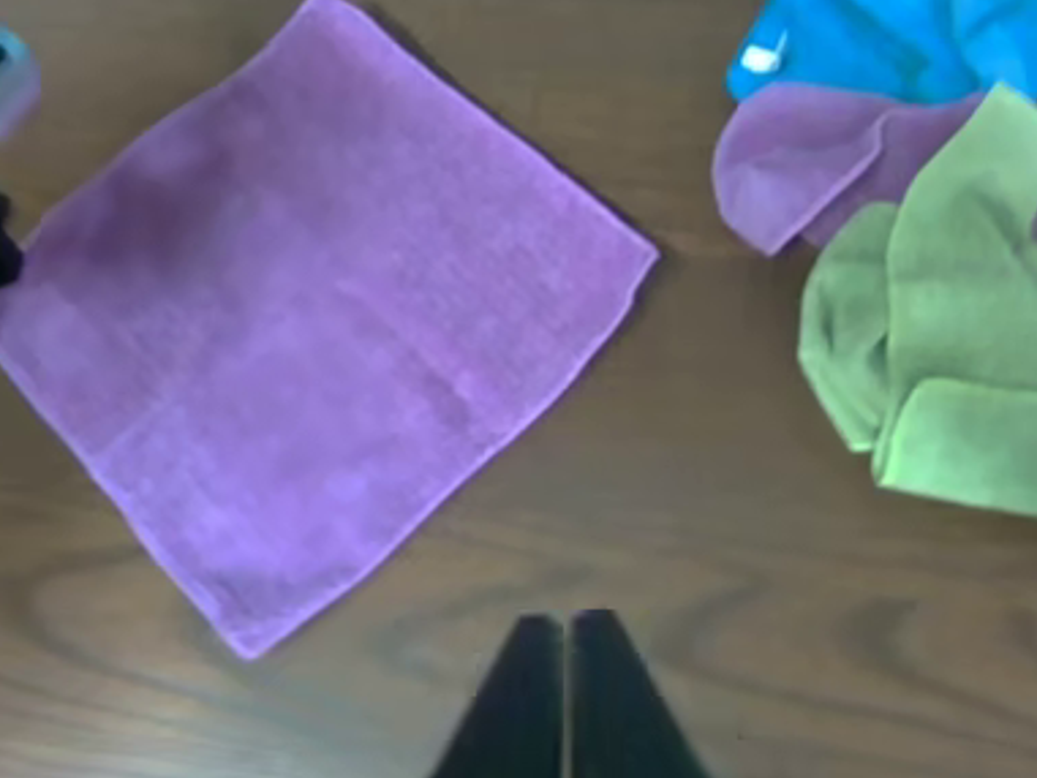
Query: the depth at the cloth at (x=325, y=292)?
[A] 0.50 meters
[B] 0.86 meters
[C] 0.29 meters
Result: A
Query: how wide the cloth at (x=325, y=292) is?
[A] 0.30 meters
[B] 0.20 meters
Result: A
